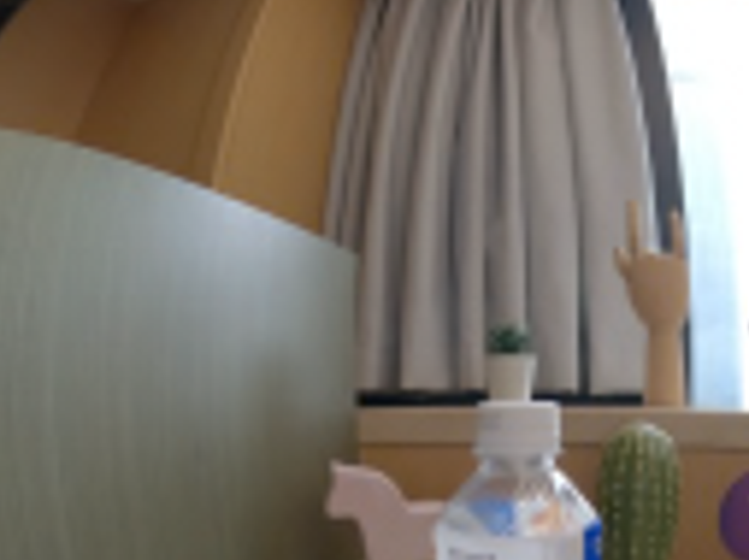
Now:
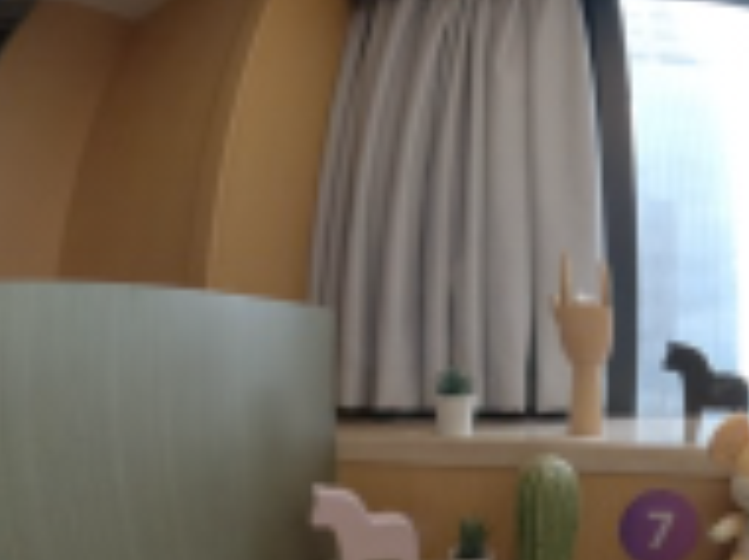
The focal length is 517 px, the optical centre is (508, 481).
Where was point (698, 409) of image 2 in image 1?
out of view
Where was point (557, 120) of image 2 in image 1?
[597, 85]
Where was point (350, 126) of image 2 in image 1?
[369, 93]
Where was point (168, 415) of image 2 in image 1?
[131, 338]
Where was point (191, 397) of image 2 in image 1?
[167, 321]
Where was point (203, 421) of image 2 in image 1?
[182, 357]
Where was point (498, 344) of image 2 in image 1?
[545, 316]
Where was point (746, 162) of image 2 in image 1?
out of view
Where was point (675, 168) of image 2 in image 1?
[714, 146]
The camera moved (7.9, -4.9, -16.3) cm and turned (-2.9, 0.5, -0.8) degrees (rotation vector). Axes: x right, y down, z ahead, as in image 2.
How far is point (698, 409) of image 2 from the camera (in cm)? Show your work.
Same point in image 1: out of view, so can't triangulate
Depth by eye ≈ 73.8 cm
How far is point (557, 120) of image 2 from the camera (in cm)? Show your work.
Same point in image 1: (597, 85)
Lens distortion: too large to triangulate
Depth by eye ≈ 92.7 cm
